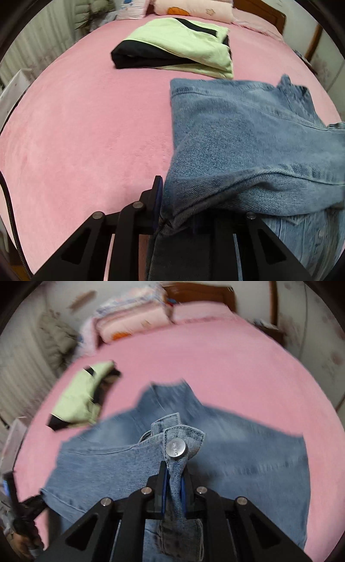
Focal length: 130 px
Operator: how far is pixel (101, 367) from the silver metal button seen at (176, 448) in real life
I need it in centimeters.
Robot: 47.8 centimetres
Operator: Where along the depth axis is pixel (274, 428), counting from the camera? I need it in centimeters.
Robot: 22.3 centimetres
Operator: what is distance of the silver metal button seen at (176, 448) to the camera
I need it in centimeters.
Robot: 10.2 centimetres
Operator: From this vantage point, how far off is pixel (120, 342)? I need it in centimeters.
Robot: 80.8 centimetres
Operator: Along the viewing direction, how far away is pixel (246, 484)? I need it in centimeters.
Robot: 17.9 centimetres
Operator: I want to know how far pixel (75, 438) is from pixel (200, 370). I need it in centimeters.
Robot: 43.3 centimetres
